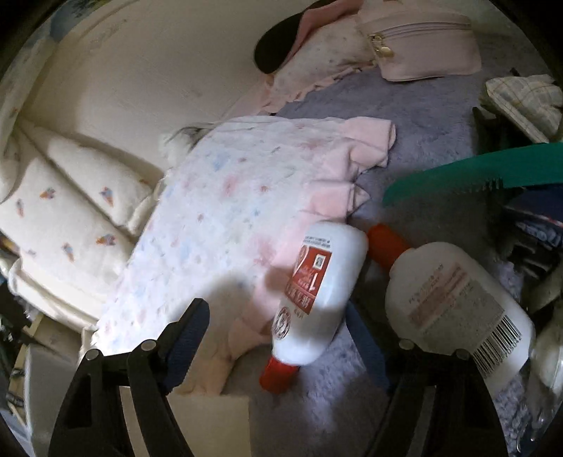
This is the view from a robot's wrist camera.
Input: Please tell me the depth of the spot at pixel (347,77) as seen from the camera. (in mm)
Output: Around 186 mm
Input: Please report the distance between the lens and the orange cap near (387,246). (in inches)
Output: Around 4.4 in
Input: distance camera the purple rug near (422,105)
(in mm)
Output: Around 124 mm
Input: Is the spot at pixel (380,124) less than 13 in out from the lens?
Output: Yep
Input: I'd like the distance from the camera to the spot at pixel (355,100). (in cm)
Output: Around 16.8 cm
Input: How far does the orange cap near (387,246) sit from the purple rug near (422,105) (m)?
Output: Around 0.126 m
